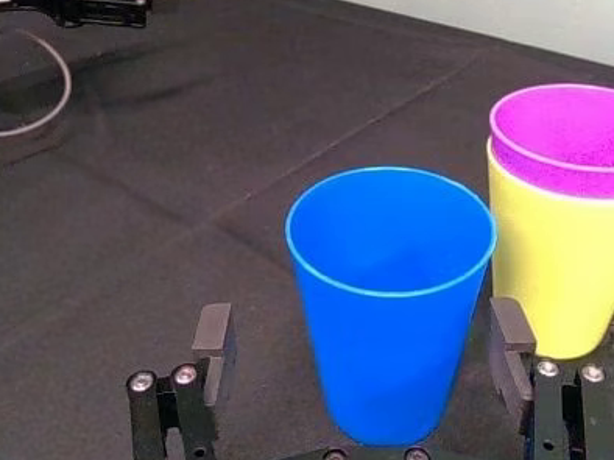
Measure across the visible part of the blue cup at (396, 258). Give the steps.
Actual size ≈ 9.2 cm
Endpoints: (375, 168), (435, 426)
Size in pixels = √((435 − 375)² + (426 − 168)²) = 265 px
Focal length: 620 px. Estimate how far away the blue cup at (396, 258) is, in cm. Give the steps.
Distance from the camera = focal length × actual size / size in pixels = 620 × 9.2 / 265 = 21.5 cm
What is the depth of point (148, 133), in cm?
41.3
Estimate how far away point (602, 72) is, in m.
0.468
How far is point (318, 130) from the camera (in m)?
0.408
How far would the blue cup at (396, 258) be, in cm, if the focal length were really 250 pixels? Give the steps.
Distance from the camera = focal length × actual size / size in pixels = 250 × 9.2 / 265 = 8.7 cm
